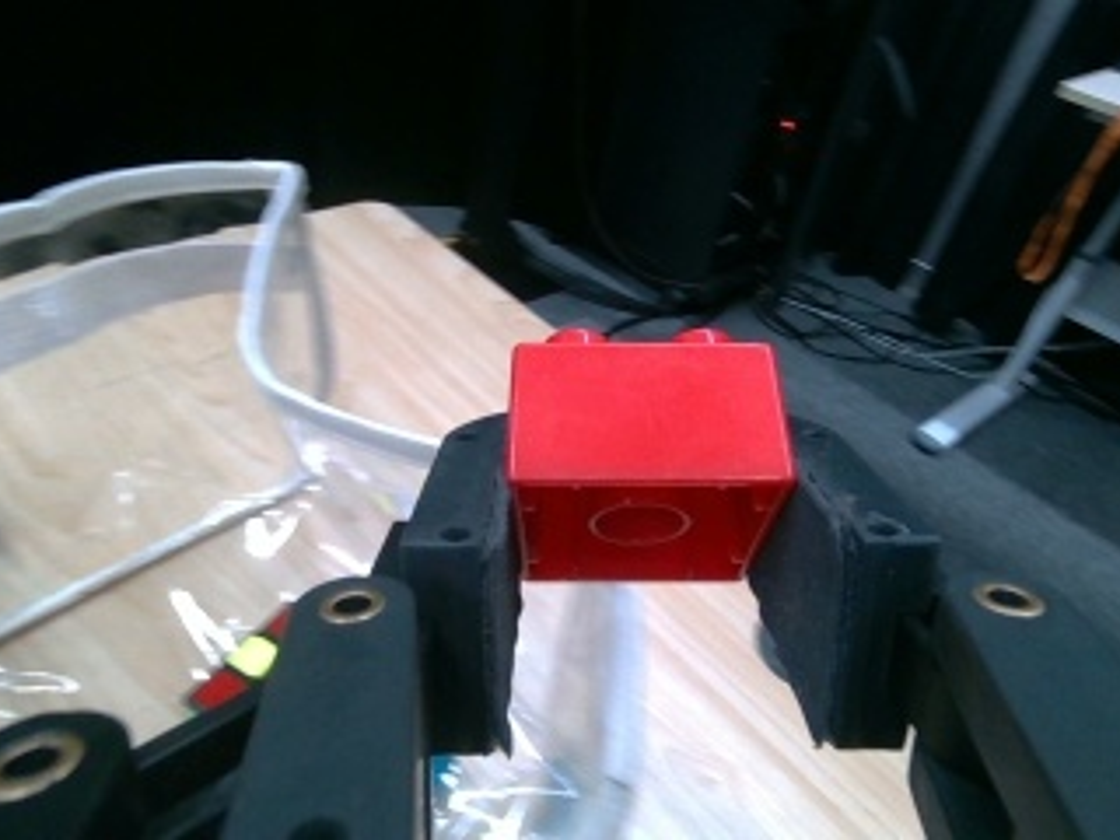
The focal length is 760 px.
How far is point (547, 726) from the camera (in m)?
0.353
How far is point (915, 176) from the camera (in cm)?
199.4
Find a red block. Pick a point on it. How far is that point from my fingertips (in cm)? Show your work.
Where the fingertips would meet: pixel (633, 479), depth ~ 11.2 cm
Red block: pixel (649, 442), depth ~ 8.7 cm
Ahead = object depth - fingertip depth = 8.7 - 11.2 = -2.5 cm
Right of the fingertips ~ 0.0 cm
Down from the fingertips ~ -0.6 cm
Total distance = sqrt(ahead**2 + right**2 + down**2) = sqrt((-2.5)**2 + 0.0**2 + (-0.6)**2) = 2.6 cm
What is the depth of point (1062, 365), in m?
1.883
